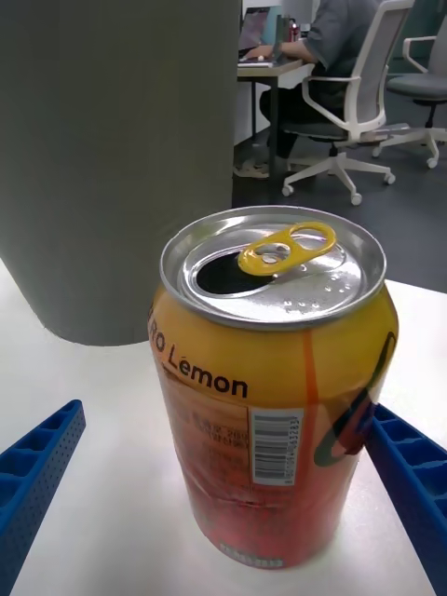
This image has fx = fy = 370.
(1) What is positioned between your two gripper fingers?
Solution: A drink can
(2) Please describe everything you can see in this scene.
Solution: An opened yellow-to-red drink can with a yellow pull tab stands on a white surface between two blue gripper fingers. Behind it is a large grey rounded object. In the background, a person sits at a desk near office chairs with white frames.
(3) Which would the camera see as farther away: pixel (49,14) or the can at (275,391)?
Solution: pixel (49,14)
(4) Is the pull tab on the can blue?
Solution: No, it is yellow.
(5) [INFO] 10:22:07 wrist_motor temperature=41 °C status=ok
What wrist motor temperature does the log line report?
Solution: 41 °C
